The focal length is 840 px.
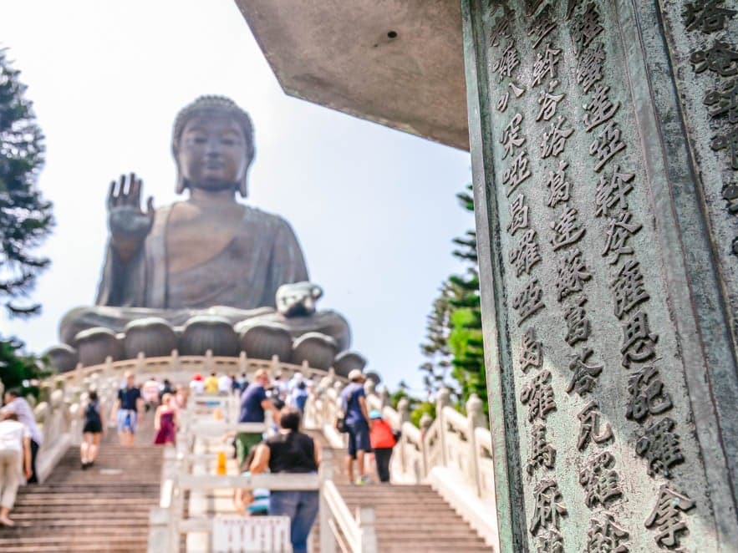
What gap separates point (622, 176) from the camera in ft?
6.25

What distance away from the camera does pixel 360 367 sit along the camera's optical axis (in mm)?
20499

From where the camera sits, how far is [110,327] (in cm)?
2003

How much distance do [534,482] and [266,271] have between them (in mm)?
20324

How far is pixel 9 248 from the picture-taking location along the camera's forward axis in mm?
18004

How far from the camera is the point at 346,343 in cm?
2093

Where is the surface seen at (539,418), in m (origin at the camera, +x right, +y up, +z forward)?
(0.41, -0.35, 2.04)

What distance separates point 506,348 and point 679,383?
643mm

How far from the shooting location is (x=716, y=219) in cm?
167

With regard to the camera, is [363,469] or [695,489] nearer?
[695,489]

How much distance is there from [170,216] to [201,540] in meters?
17.5

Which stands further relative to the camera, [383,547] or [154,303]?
[154,303]

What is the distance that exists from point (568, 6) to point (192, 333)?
17612 millimetres

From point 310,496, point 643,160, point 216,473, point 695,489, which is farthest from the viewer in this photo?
point 216,473

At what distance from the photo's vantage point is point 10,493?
21.8 feet

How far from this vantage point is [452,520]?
715 centimetres

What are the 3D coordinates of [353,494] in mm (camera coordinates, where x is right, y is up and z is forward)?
(-140, -1923, 7355)

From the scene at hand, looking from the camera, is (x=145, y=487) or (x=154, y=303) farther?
(x=154, y=303)

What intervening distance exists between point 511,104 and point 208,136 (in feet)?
68.9

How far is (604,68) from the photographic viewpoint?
2058mm

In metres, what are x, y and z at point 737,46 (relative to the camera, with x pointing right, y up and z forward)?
(0.79, 0.49, 1.80)

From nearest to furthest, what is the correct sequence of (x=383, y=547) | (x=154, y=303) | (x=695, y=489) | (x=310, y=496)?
1. (x=695, y=489)
2. (x=310, y=496)
3. (x=383, y=547)
4. (x=154, y=303)

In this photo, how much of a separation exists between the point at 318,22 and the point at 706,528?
2.07 metres
